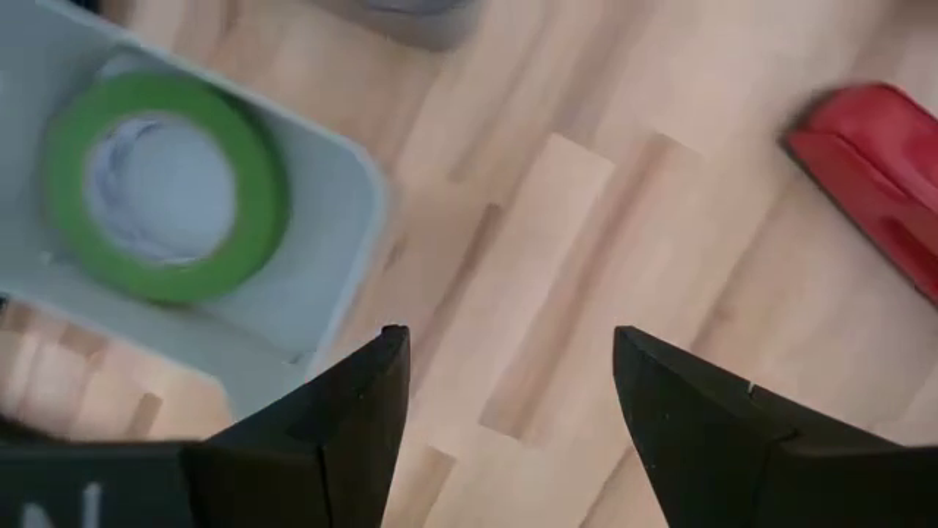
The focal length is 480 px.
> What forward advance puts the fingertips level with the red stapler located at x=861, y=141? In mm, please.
~137 millimetres
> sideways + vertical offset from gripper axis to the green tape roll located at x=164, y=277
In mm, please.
left 176 millimetres and down 35 millimetres
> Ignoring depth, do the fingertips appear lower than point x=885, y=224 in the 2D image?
yes
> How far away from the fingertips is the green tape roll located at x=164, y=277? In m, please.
~0.227 metres
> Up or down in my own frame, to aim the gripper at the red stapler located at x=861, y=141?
up
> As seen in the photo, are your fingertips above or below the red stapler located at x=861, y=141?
below
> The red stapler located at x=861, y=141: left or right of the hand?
right
